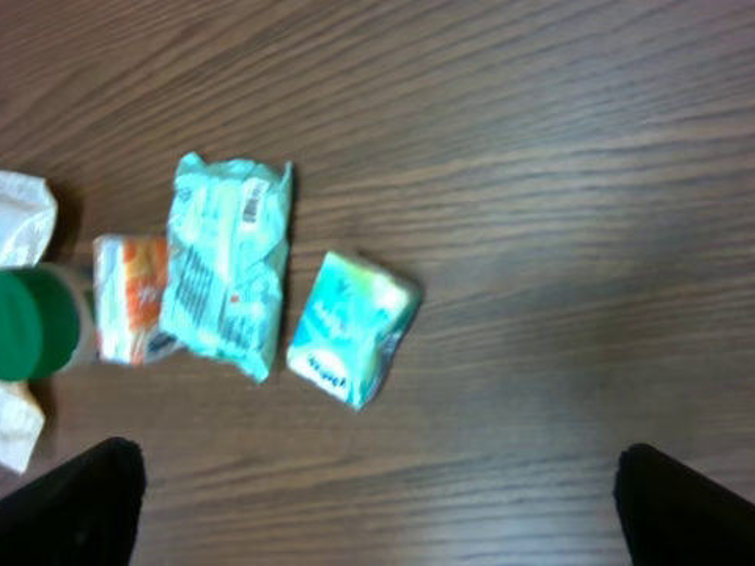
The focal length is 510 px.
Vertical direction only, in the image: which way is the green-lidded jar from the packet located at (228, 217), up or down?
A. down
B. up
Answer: A.
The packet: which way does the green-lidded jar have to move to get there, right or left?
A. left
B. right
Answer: B.
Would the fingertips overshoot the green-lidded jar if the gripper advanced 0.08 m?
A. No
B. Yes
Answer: A.
